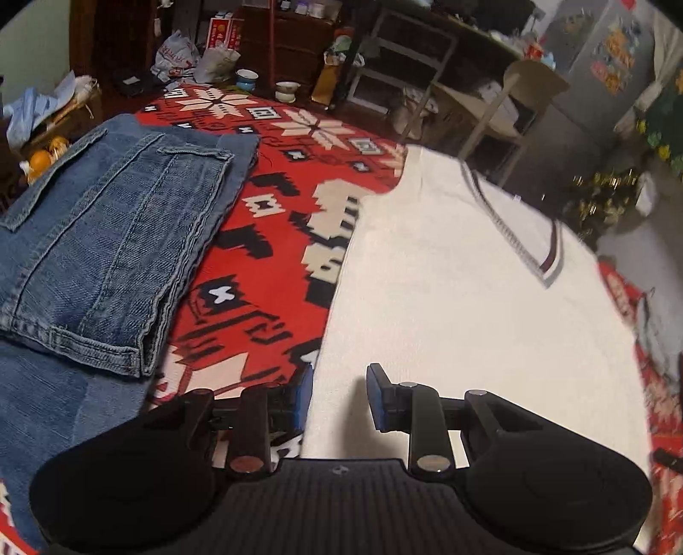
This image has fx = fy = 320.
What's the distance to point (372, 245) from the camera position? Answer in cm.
24.3 centimetres.

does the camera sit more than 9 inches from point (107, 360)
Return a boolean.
False

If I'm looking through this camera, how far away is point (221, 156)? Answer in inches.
8.1 inches.

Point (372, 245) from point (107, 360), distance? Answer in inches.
7.7 inches.

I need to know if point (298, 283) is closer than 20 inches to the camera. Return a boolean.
True

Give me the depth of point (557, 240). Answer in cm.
38.6 centimetres.

